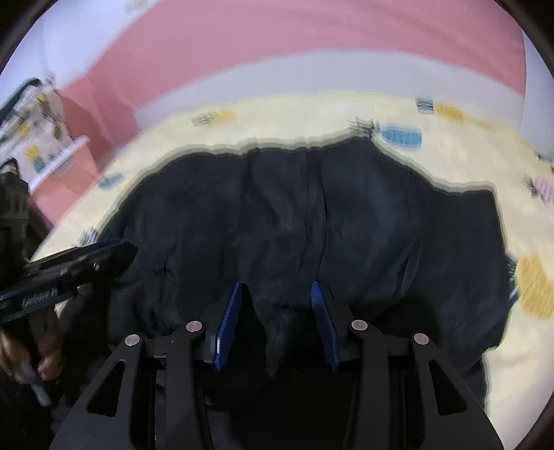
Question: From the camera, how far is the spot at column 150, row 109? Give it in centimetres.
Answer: 74.5

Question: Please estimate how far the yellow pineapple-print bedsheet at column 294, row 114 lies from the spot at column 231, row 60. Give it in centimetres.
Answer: 32.2

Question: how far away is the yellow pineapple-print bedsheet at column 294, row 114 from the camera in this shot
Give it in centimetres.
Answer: 49.8

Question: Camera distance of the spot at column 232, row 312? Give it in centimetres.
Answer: 8.8

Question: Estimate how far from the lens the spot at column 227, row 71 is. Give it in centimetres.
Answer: 56.2

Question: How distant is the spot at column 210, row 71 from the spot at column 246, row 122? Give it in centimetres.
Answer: 30.5

